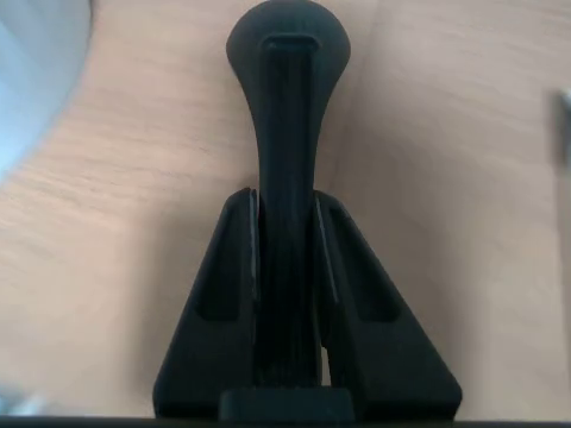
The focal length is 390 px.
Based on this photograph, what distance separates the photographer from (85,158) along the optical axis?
170mm

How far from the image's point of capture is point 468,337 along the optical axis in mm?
162

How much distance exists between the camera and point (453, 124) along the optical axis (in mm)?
190

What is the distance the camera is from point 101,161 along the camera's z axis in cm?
17.0

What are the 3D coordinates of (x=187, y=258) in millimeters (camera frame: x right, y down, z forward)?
(-41, 19, 161)

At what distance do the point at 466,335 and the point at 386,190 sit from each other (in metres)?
0.07

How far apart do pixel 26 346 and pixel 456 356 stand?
168 mm

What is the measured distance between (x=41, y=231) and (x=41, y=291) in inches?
1.03

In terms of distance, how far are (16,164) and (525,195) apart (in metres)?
0.23

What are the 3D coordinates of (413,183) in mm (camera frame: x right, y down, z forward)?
(58, -14, 183)

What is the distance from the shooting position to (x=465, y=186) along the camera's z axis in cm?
18.5

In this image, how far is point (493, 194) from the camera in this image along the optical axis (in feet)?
0.60

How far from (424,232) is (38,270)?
16.5 centimetres

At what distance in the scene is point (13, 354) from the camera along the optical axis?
0.14 meters

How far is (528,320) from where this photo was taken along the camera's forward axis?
0.541 feet

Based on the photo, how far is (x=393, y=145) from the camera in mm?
186

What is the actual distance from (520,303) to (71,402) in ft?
0.60

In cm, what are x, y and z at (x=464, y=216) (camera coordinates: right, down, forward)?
(7.9, 0.1, 18.0)
